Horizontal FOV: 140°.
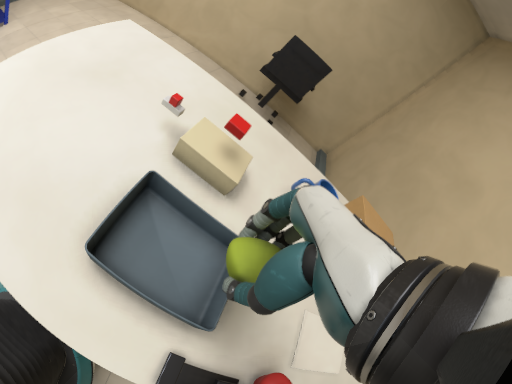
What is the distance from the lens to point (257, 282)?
0.365 feet

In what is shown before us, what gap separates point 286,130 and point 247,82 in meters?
0.782

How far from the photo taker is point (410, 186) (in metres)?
1.227

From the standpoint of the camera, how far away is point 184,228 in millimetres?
316

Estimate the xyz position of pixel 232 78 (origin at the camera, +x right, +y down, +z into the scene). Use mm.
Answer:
(-289, -1397, 2306)

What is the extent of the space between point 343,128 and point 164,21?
9.139 feet

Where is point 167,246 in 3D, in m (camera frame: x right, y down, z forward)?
(-0.132, 0.081, 0.285)

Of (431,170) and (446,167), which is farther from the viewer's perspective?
(431,170)

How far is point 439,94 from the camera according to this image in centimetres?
134.7

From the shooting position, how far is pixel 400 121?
172.4 centimetres

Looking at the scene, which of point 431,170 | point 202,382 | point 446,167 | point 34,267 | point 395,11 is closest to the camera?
point 34,267

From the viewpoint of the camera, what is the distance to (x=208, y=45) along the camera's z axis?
2114 mm

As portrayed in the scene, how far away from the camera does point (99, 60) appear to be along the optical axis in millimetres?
332

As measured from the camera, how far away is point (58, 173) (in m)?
0.214

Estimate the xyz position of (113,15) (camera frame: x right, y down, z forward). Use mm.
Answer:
(-1797, -2226, 1512)

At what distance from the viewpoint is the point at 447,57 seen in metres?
1.272

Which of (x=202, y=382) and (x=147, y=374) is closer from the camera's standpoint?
(x=147, y=374)

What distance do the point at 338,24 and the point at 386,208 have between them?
6.204 ft

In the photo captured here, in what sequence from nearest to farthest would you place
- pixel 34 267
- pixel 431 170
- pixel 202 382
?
pixel 34 267 < pixel 202 382 < pixel 431 170

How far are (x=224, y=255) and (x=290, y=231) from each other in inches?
7.00

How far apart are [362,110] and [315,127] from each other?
0.646m

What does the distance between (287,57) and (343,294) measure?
6.233 ft
